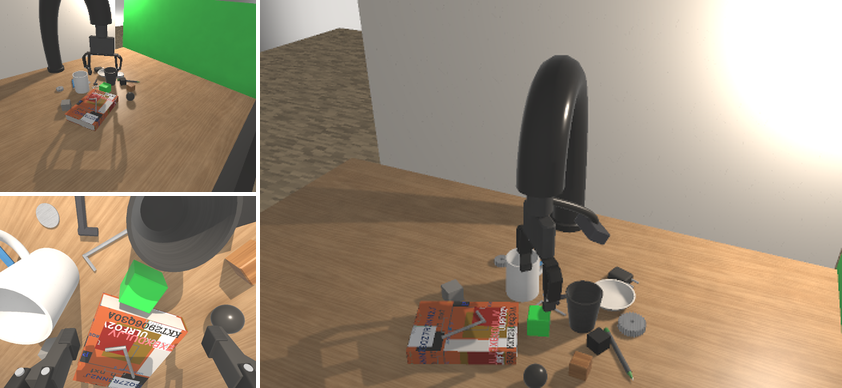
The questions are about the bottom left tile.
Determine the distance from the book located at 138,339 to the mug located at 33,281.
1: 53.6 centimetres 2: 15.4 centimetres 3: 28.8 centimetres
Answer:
2
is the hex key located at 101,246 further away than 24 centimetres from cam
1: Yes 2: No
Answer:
2
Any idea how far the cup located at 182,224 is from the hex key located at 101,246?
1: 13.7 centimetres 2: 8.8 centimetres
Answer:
2
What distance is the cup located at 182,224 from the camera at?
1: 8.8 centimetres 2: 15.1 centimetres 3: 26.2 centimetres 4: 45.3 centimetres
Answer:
2
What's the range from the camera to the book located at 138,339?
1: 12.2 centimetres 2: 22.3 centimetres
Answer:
2
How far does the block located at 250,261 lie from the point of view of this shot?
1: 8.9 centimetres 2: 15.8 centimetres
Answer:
2
